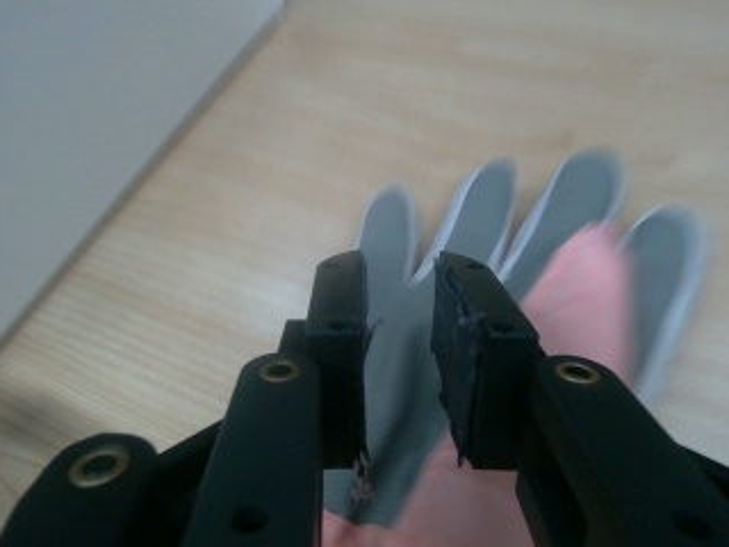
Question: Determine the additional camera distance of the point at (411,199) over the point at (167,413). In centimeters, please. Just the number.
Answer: 4.2

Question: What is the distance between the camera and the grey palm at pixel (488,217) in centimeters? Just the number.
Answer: 18.3

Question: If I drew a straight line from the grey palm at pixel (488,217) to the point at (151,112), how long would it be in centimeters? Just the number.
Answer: 17.7

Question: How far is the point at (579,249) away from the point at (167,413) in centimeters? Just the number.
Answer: 15.7

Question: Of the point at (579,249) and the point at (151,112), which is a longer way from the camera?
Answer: point at (151,112)

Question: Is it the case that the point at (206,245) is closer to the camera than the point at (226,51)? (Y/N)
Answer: Y.

